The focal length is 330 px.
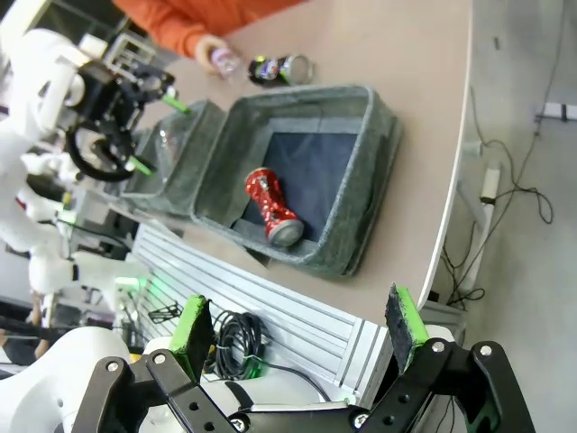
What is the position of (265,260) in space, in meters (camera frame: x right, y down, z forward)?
(-0.035, 0.054, 0.488)

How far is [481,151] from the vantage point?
121.7 cm

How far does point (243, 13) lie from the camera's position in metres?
0.897

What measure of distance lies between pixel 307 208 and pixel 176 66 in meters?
0.950

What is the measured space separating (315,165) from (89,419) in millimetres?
445

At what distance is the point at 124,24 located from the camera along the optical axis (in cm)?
392.4

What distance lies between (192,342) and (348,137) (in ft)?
1.286

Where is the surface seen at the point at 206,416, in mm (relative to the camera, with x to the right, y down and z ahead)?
(-22, 51, 75)

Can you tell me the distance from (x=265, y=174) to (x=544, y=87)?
1.390m

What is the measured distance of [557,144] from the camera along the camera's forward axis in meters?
0.983

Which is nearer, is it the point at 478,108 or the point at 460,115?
the point at 460,115

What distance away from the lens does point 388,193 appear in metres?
0.396

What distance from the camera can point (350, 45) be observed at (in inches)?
20.04

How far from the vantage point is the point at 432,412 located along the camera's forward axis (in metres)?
1.010

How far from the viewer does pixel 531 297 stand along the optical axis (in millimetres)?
953

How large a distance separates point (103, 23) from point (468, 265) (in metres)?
5.427

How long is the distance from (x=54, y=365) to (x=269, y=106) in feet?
1.601

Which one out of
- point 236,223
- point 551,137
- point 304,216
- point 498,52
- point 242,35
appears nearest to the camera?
point 304,216

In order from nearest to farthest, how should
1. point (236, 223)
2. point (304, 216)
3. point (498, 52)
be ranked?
1. point (304, 216)
2. point (236, 223)
3. point (498, 52)

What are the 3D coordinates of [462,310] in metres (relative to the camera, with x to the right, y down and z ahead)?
(0.625, 0.312, 1.045)

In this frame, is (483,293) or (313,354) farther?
(483,293)

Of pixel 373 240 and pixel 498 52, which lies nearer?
pixel 373 240

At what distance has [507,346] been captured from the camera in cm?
96.4
